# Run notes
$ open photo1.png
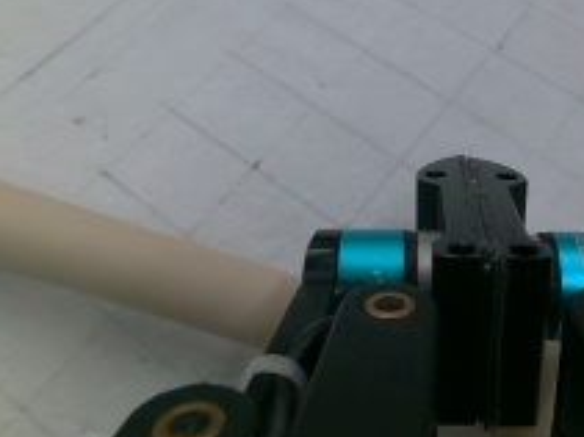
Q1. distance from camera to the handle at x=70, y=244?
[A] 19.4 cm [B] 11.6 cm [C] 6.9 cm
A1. [B]

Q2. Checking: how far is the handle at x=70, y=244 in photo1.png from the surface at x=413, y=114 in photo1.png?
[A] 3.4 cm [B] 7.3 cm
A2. [B]

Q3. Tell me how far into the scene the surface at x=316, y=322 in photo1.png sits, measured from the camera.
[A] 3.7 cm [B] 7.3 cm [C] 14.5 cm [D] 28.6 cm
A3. [B]

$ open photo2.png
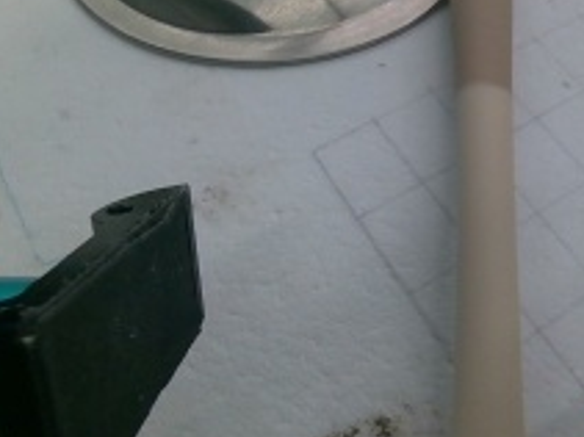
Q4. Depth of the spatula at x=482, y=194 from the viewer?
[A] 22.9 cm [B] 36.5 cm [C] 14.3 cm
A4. [C]

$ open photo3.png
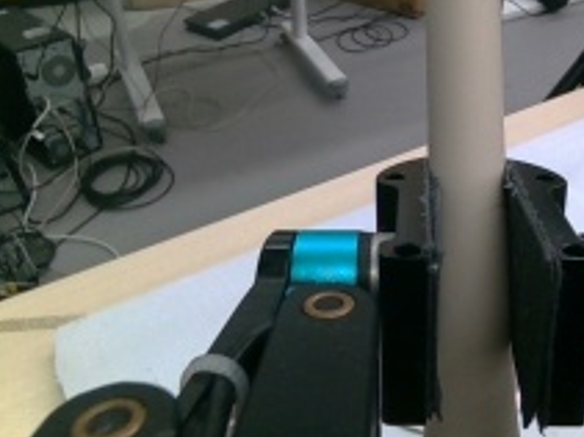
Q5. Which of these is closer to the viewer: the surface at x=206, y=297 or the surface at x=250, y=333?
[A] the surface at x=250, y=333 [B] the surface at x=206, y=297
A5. [A]

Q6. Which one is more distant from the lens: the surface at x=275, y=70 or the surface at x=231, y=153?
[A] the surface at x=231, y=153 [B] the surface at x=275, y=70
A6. [B]

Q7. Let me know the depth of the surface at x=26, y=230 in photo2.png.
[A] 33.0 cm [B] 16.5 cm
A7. [B]

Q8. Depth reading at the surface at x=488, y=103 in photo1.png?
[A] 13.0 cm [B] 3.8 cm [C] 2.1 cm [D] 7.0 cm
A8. [A]

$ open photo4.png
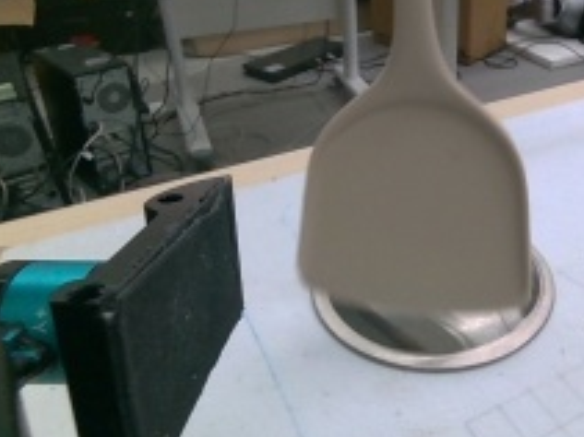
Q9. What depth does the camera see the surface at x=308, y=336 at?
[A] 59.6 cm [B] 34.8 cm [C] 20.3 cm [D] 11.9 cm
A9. [B]

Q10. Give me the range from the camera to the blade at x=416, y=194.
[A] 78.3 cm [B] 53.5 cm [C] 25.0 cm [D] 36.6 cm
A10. [C]

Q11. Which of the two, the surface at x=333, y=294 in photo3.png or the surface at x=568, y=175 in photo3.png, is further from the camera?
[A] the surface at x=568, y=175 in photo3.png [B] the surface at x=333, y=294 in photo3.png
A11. [A]

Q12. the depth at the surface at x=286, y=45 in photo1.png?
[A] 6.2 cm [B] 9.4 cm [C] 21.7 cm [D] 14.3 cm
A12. [D]

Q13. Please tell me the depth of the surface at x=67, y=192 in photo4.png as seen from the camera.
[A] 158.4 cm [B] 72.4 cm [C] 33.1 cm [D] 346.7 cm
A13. [A]

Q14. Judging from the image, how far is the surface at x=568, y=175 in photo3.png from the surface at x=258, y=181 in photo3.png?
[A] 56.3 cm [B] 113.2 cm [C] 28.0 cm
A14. [B]

